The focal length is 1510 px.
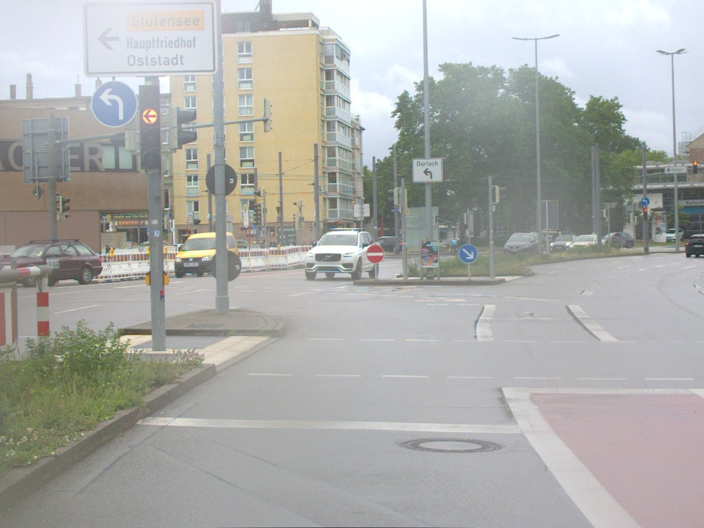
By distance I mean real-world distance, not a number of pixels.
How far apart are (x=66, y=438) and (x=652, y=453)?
4060 mm

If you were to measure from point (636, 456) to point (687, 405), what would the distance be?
135 inches

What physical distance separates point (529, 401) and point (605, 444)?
2.96 metres

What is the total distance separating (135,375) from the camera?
1260cm

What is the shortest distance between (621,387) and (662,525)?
24.5 ft

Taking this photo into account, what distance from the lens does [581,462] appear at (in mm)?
10179

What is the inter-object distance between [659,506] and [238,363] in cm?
956

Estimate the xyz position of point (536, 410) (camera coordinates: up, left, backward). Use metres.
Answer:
(-1.28, -1.61, -13.22)

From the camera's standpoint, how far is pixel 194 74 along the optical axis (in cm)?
1936

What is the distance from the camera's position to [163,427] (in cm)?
1190

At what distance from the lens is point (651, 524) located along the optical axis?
8.03 m

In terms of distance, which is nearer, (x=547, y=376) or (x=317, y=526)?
(x=317, y=526)

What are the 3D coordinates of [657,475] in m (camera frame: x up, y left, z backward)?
(-1.36, -1.99, -9.83)

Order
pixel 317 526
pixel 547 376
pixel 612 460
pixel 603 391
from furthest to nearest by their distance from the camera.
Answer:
pixel 547 376 → pixel 603 391 → pixel 612 460 → pixel 317 526

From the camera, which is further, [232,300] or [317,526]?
[232,300]

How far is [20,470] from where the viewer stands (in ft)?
27.2

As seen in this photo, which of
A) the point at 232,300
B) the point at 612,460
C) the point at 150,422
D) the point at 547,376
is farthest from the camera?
the point at 232,300

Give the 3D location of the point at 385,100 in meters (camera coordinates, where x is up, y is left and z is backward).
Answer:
(5.10, -1.06, -47.44)

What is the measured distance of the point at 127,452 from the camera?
1028 centimetres

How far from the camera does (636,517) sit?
8.26 metres

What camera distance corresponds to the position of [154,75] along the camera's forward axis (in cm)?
1935

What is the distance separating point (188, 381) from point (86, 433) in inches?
169
